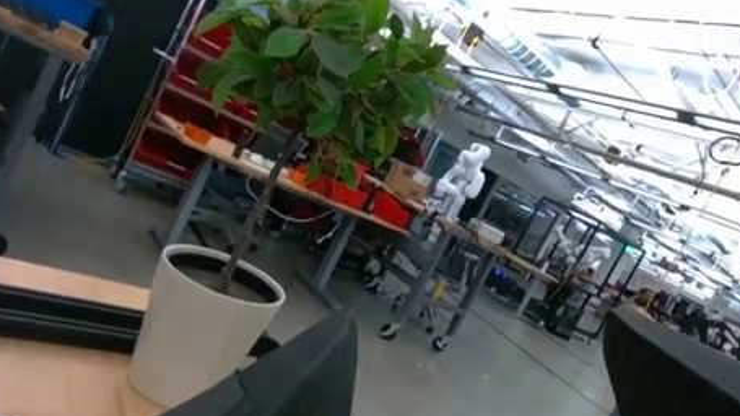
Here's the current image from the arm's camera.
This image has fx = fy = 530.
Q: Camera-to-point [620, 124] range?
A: 522 cm.
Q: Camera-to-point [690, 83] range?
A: 454 cm.
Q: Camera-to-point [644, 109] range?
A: 484 cm.
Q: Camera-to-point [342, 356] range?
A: 9 cm.
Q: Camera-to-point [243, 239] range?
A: 59 cm.
